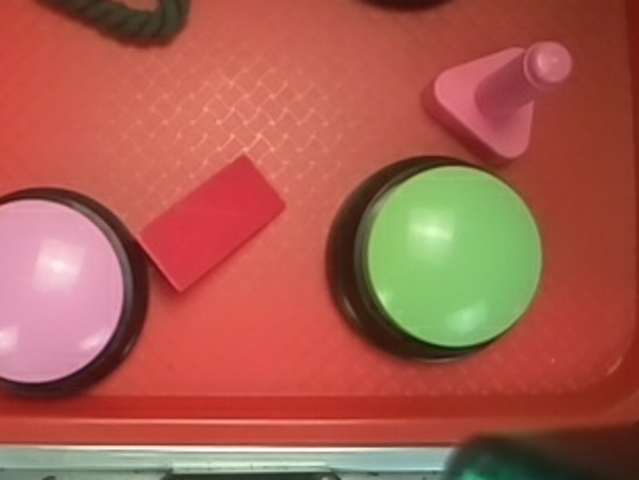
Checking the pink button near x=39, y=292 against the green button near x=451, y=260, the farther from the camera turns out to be the green button.
